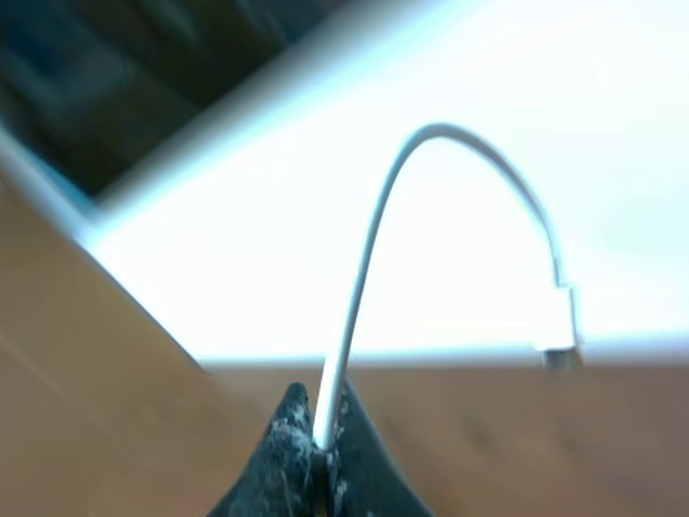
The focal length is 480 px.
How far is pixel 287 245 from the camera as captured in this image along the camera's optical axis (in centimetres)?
61.3

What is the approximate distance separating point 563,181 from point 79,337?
2.929ft

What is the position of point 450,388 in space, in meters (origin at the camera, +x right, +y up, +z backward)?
(0.122, -0.151, -0.572)

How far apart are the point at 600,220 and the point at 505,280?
0.104 meters

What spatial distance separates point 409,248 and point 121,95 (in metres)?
0.455

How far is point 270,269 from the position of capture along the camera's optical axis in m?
0.667

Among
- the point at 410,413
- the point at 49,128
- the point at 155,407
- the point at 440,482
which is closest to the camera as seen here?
the point at 440,482

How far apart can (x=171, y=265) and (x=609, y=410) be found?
65.5cm

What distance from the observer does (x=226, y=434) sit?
2.517ft

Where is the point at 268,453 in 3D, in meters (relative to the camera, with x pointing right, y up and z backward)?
(-0.011, -0.028, -0.067)

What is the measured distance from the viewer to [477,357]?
0.570m

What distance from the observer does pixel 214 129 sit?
0.564 meters

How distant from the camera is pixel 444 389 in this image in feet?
1.890

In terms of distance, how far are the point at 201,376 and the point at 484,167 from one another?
2.575 feet

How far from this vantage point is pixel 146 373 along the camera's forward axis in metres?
0.978

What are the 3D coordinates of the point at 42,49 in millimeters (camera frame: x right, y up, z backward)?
(-458, 317, -689)

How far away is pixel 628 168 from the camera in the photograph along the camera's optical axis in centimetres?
35.4

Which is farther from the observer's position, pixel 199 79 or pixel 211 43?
pixel 199 79

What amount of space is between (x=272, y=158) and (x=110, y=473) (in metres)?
0.731

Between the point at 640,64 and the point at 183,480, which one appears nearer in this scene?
the point at 640,64

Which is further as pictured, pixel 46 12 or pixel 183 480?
pixel 183 480

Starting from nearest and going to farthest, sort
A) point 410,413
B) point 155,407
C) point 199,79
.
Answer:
point 199,79 < point 410,413 < point 155,407

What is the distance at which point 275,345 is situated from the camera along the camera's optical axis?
80.5 centimetres
